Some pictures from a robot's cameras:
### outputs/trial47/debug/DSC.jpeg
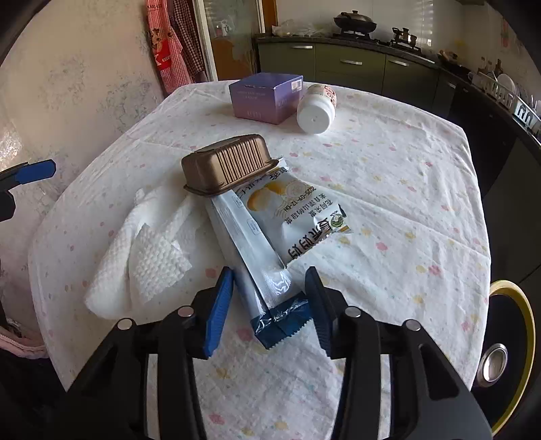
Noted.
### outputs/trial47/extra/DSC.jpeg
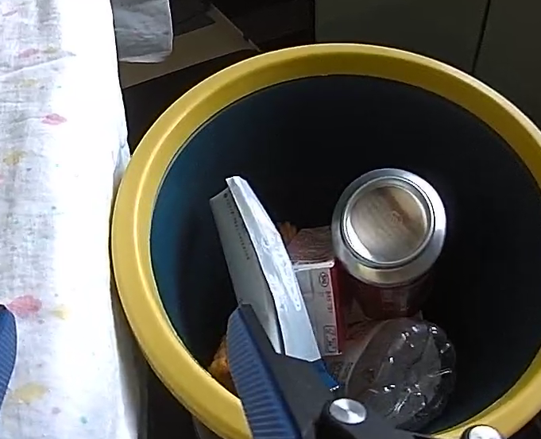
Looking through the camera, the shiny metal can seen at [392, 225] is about 251mm away.
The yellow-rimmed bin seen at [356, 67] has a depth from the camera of 284mm.
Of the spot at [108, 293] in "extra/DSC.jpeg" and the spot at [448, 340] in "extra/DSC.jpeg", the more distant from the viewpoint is the spot at [448, 340] in "extra/DSC.jpeg".
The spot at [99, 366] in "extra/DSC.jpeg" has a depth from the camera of 133mm.
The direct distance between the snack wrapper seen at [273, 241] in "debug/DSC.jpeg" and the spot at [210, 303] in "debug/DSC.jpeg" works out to 55mm.
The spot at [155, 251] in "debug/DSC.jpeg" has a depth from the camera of 114mm.
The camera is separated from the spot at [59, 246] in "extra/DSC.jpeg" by 147mm.
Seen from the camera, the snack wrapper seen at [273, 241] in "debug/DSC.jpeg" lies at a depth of 125mm.
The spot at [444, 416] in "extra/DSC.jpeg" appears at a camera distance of 228mm.
